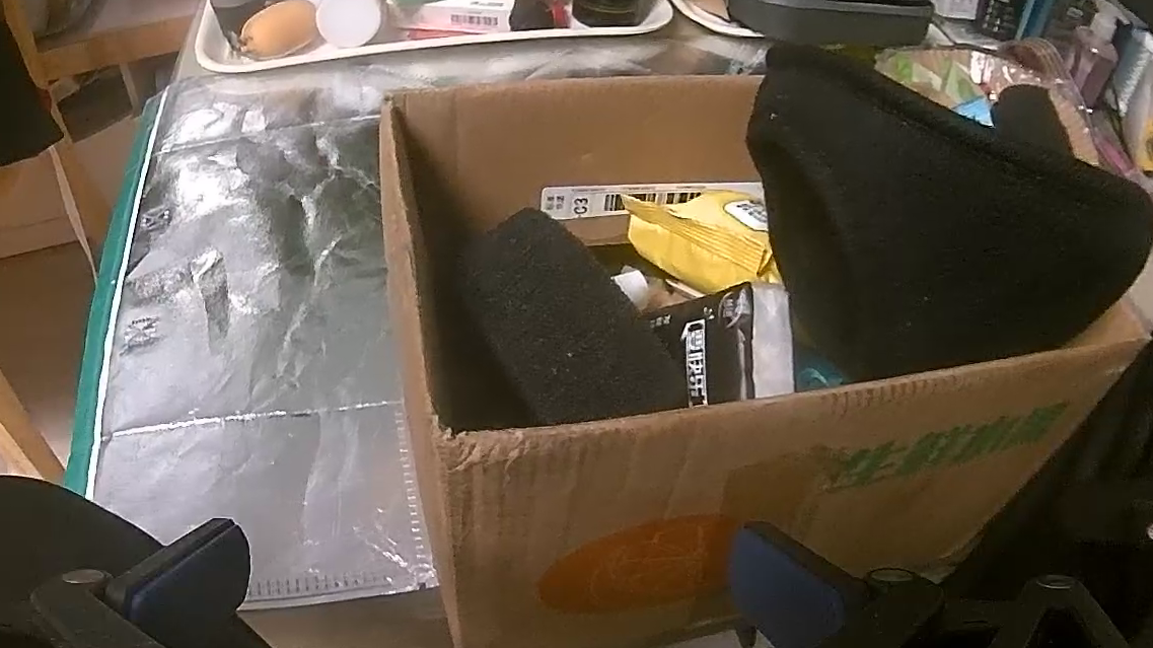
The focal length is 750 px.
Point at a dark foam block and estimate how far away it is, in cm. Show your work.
Location: (559, 329)
Endpoints: (503, 375), (624, 294)
Size in the image = √((624 − 503)² + (375 − 294)²) = 146 px
Physical size ≈ 4.7 cm
Distance from the camera = focal length × physical size ÷ size in the image = 750 × 4.7 ÷ 146 = 24.1 cm
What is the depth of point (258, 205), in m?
0.48
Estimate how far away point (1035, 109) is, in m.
0.49
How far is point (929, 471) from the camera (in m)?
0.23
